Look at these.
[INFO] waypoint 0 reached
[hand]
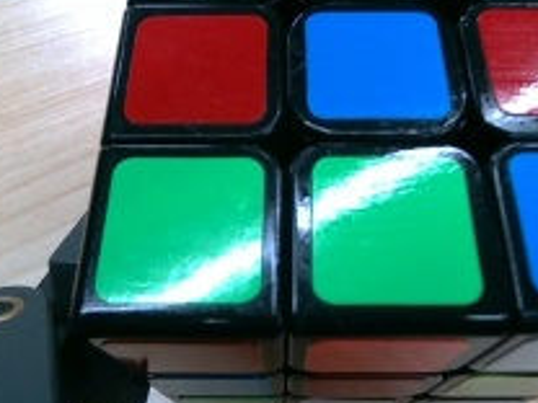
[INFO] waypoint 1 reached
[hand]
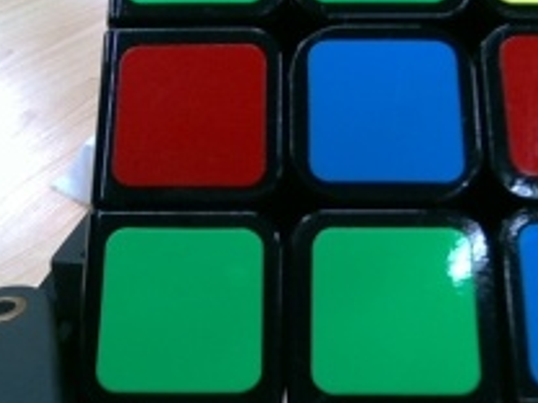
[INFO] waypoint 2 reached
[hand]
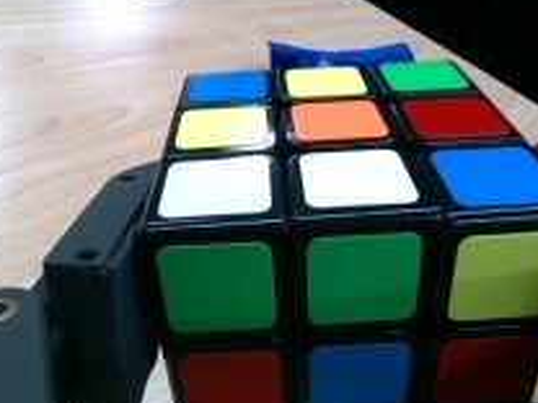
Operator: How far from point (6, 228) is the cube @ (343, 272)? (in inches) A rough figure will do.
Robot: 8
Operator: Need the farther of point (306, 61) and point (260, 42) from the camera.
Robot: point (260, 42)
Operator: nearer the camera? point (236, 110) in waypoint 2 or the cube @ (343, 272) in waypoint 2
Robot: cube @ (343, 272) in waypoint 2
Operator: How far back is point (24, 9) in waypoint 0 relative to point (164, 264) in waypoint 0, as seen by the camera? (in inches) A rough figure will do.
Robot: 5
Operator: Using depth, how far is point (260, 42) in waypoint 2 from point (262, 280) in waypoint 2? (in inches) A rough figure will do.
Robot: 16
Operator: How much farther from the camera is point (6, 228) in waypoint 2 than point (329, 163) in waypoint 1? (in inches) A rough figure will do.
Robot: 7
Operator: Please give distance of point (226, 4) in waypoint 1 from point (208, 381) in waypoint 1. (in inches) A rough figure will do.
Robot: 2
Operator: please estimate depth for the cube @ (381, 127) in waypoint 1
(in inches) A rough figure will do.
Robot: 3
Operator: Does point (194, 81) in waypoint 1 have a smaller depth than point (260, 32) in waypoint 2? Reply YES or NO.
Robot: YES
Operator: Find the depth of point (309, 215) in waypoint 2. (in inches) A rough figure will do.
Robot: 3
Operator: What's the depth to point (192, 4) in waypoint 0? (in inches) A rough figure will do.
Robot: 3
